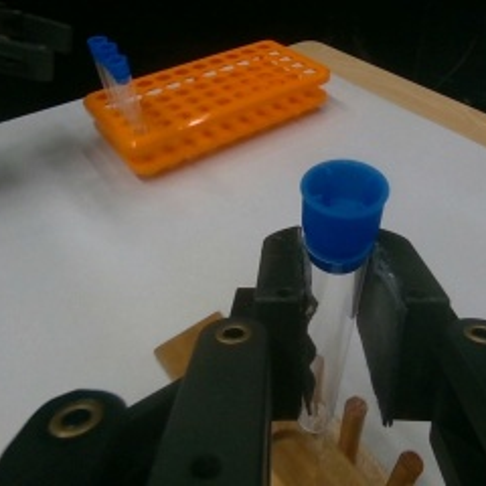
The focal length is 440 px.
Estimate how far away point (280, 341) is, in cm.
7.6
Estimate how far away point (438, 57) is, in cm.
152.5
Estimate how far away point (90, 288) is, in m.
0.334
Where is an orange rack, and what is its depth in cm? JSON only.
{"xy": [213, 100], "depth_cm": 44.5}
